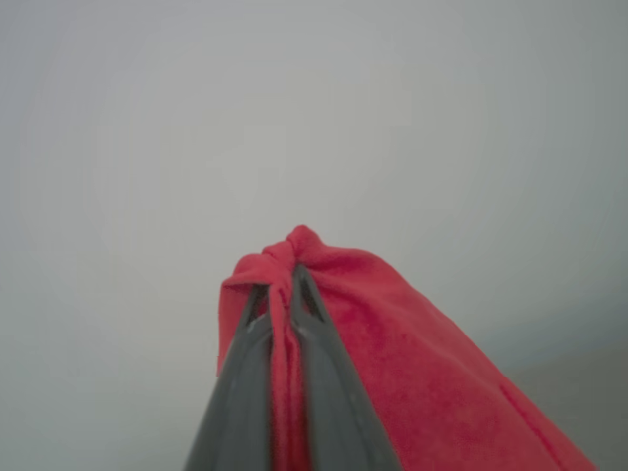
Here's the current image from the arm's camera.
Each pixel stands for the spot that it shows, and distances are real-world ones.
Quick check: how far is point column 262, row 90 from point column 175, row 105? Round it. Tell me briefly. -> Around 11 cm, point to point.
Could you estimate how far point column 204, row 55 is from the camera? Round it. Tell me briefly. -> Close to 36 cm.
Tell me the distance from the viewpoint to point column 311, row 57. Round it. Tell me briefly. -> 36 cm, roughly.
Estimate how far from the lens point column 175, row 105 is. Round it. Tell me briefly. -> Roughly 38 cm.
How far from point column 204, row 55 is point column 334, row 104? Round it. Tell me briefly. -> The distance is about 16 cm.
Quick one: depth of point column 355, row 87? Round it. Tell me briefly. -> Looks like 38 cm.
